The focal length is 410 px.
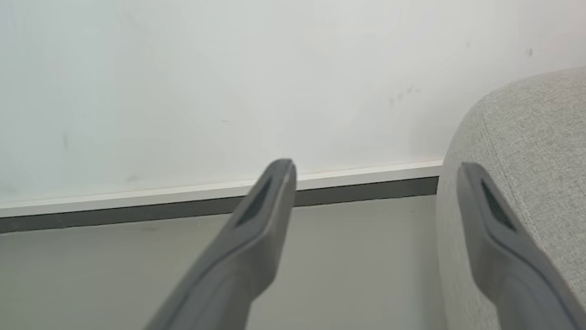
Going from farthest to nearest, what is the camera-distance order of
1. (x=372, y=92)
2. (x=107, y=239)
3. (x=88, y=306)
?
(x=107, y=239), (x=88, y=306), (x=372, y=92)

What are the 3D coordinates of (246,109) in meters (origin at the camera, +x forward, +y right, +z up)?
(0.680, -0.074, 0.091)

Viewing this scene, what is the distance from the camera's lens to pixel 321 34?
581 millimetres

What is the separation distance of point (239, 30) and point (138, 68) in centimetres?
17.4

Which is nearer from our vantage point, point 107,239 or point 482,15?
point 482,15

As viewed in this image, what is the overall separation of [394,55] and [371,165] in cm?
20.7

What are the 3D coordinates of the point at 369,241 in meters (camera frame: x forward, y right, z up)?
(0.677, 0.126, -0.130)

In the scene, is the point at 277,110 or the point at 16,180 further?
the point at 16,180

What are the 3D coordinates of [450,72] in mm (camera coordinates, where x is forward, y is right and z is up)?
(577, 234, 141)

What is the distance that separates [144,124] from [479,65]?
1.803ft

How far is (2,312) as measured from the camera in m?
0.770

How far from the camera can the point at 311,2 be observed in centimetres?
55.6

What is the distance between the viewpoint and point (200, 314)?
0.241 ft

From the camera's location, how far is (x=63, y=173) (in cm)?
82.9

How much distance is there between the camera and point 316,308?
1.993 ft

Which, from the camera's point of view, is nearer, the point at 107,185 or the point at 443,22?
the point at 443,22

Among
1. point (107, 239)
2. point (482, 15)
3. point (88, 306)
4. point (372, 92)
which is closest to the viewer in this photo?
point (482, 15)

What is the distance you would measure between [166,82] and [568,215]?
605 mm

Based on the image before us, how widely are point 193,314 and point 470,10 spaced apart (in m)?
0.565

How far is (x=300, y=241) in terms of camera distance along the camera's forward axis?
0.722m

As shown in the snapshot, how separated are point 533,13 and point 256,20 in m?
0.391

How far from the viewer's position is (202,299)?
76 millimetres

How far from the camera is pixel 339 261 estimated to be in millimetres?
665
